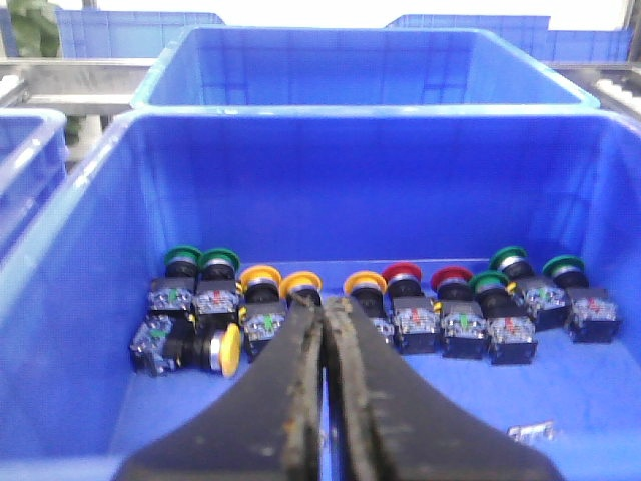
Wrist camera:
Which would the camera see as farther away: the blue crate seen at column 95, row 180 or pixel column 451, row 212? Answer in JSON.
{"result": "pixel column 451, row 212"}
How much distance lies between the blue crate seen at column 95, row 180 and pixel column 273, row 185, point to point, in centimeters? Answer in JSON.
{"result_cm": 16.1}
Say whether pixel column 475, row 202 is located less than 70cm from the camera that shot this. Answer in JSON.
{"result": true}
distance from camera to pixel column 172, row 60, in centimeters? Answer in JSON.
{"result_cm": 54.9}
